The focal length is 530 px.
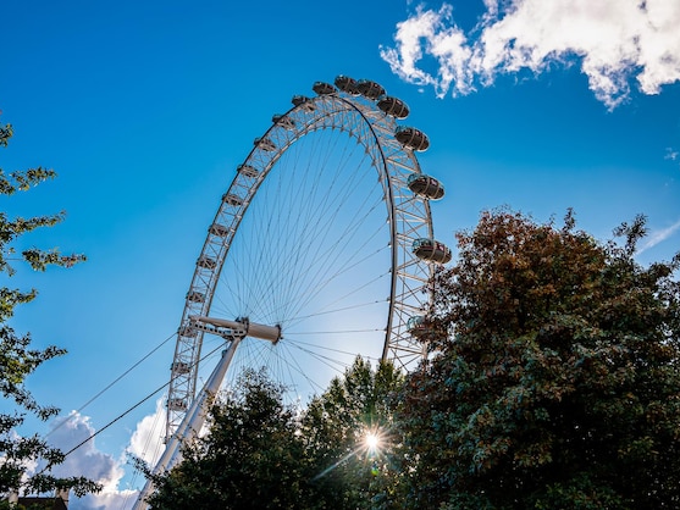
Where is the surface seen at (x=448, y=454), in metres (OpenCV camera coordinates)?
(1.96, 3.59, 9.49)

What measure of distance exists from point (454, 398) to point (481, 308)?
74.2 inches

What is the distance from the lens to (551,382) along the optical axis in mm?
8543

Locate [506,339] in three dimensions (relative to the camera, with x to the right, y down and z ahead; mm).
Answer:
(3150, 1608, 9971)

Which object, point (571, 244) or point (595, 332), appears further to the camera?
point (571, 244)

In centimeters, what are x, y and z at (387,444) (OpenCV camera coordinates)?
(120, 478, 1330)

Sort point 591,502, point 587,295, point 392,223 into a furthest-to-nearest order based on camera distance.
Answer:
point 392,223, point 587,295, point 591,502

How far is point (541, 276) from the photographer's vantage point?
35.5ft

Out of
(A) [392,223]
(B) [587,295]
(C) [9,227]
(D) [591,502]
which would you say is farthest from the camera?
(A) [392,223]

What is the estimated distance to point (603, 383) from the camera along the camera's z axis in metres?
8.44

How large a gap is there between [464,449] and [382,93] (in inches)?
941

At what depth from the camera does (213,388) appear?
1033 inches

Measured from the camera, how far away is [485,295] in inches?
422

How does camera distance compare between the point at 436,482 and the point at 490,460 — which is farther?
the point at 436,482

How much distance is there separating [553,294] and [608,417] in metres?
2.56

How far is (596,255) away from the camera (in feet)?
38.7

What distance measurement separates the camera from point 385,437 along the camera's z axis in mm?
13566

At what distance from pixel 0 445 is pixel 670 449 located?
13230 mm

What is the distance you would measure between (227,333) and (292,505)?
14.6 meters

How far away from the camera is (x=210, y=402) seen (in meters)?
19.6

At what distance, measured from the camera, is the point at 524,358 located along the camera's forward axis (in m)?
8.79

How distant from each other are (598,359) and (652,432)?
1.59m

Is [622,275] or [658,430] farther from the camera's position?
[622,275]
